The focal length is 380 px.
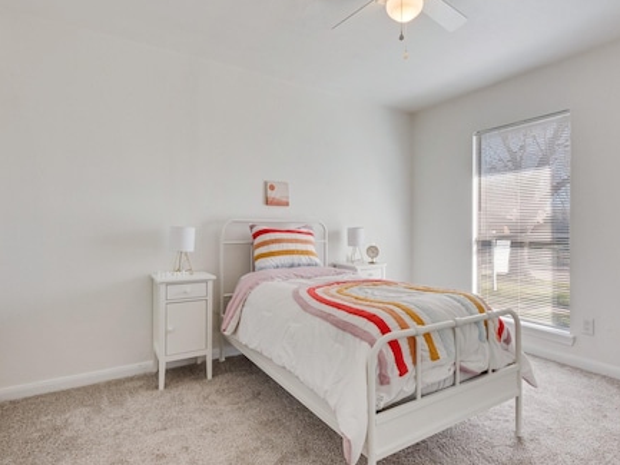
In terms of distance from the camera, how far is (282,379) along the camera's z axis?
2228 mm

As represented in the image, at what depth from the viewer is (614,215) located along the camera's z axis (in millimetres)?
2745

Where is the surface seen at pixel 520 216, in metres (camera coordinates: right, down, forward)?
(2.03, -0.15, 3.46)

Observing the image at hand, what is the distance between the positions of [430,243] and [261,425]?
9.71 ft

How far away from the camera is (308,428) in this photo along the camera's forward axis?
2160mm

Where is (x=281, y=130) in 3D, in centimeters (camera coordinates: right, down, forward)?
(-27, -101, 376)

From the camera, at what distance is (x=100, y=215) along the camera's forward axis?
298 centimetres

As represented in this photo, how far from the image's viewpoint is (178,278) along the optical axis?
2874 mm

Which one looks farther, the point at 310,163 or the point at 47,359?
the point at 310,163

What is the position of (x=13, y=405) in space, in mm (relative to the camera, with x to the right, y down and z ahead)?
(-1897, 1118, 2602)

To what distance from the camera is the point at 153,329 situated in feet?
10.1

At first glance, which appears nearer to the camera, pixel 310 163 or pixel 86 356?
pixel 86 356

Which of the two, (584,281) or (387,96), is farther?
(387,96)

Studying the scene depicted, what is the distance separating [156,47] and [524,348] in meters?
4.17

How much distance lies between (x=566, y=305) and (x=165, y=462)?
10.5ft

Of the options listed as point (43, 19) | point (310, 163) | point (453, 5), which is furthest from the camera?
point (310, 163)

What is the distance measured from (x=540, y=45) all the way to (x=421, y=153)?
187 cm

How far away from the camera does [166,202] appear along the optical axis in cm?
321

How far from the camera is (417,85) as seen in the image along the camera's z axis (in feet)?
12.3

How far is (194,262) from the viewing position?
3.32m

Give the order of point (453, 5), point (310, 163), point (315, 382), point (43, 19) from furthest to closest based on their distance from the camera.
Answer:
point (310, 163)
point (43, 19)
point (453, 5)
point (315, 382)

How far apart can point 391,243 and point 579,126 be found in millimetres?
2240

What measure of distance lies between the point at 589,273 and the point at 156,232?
3.56 metres
